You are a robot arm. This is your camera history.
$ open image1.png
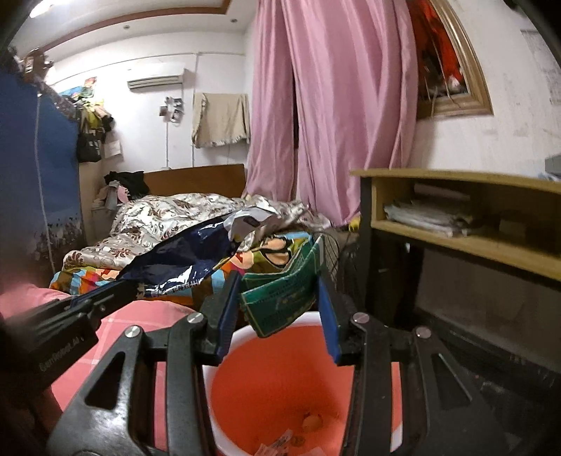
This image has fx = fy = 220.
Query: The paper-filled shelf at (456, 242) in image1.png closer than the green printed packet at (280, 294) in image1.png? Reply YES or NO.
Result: NO
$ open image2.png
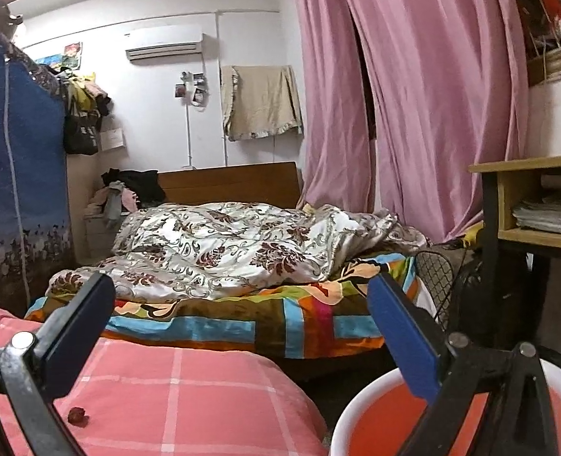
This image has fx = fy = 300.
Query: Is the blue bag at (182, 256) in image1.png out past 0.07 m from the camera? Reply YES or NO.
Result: YES
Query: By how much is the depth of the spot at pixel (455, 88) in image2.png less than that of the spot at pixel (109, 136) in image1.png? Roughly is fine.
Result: 1.16 m
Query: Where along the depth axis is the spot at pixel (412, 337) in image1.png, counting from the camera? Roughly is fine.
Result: ~0.06 m
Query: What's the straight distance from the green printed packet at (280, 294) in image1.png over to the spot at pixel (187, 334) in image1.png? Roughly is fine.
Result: ~0.05 m
